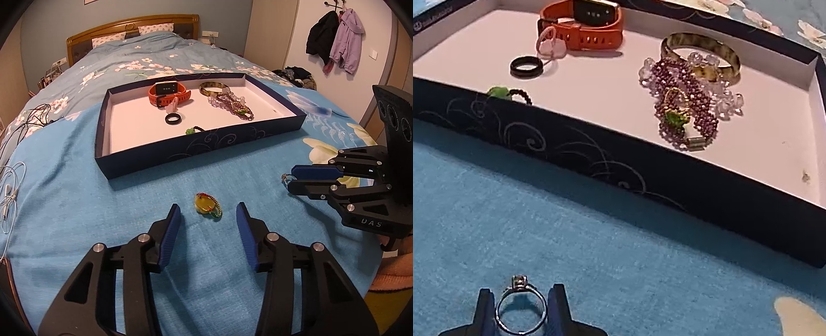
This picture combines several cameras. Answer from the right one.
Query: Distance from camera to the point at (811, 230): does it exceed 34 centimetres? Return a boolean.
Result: False
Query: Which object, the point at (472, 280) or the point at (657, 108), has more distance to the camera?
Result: point at (657, 108)
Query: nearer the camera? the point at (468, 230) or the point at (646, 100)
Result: point at (468, 230)
